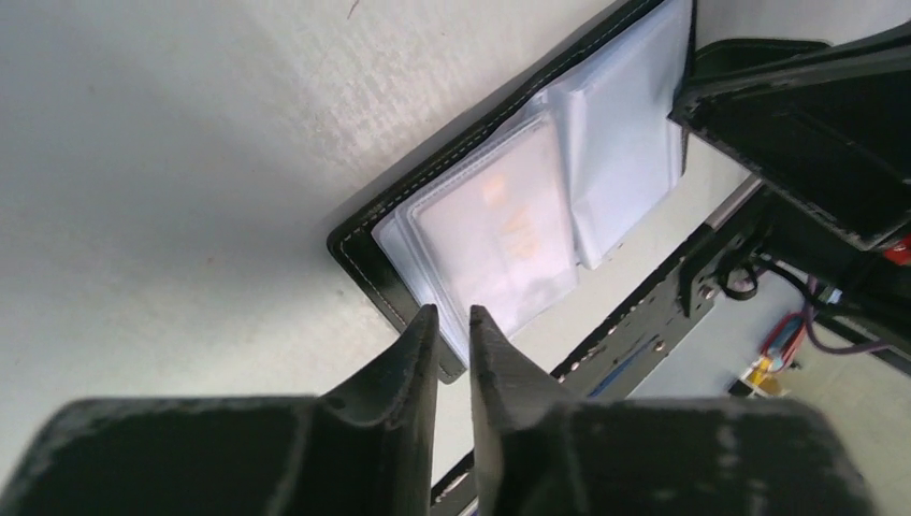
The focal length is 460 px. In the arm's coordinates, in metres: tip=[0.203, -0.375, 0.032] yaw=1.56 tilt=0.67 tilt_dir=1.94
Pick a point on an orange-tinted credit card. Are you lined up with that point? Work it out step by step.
Orange-tinted credit card: at (506, 231)
Going straight down, the gripper lands at: (431, 294)
Error right in the image ≈ 0.031 m
Error up in the image ≈ 0.014 m
Image right, in the arm's axes = (cos(yaw), sin(yaw)) = (cos(1.56), sin(1.56)) = (0.011, 1.000)
Image up, in the arm's axes = (-sin(yaw), cos(yaw)) = (-1.000, 0.011)
Move = error right * image right + error up * image up = 0.031 * (0.011, 1.000) + 0.014 * (-1.000, 0.011) = (-0.014, 0.031) m
Goal = tip + move = (0.203, -0.375) + (-0.014, 0.031) = (0.189, -0.344) m
Distance to move = sqrt((-0.014)^2 + 0.031^2) = 0.034 m
Lined up (within 0.02 m)? 0.034 >= 0.02, so no
